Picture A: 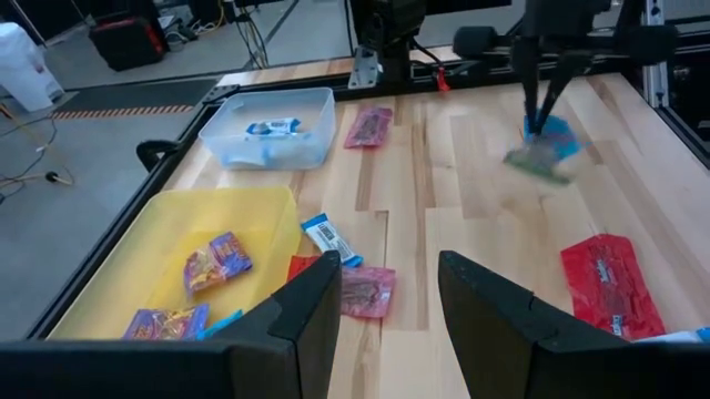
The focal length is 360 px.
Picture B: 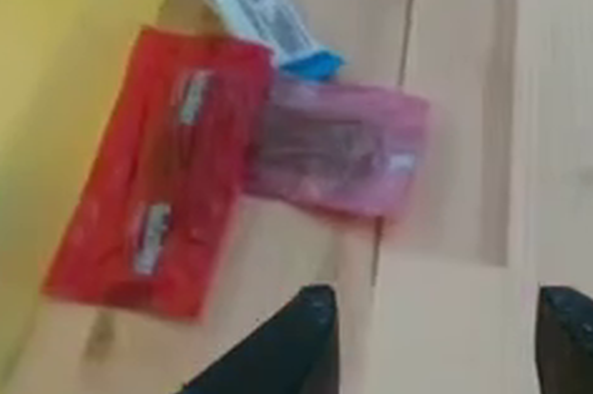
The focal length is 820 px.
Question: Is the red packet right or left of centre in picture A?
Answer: right

